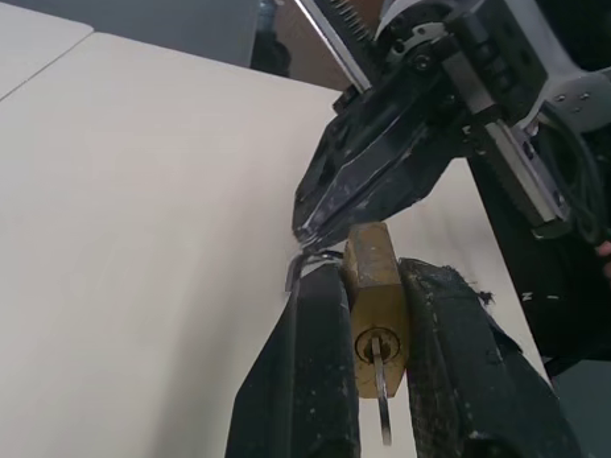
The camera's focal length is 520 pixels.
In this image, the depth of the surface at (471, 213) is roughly 412 mm.
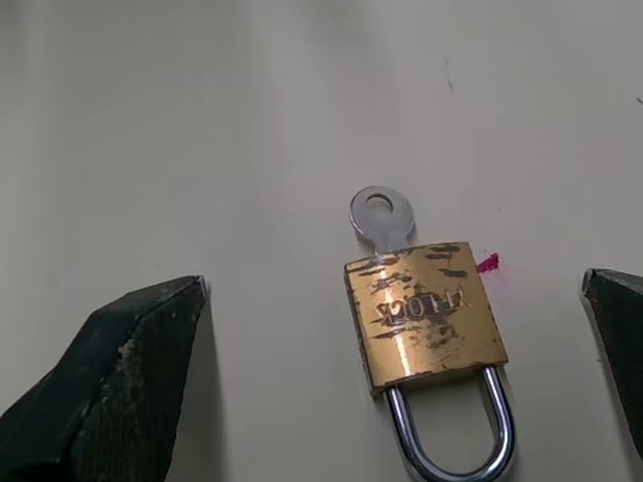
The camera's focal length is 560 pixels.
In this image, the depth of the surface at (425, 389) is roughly 95 mm.
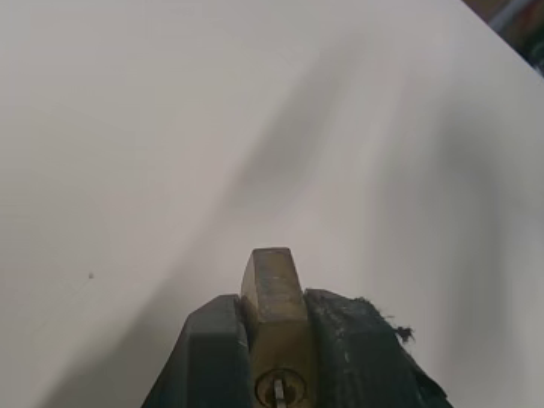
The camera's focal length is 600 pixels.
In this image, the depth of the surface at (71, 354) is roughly 108 mm.
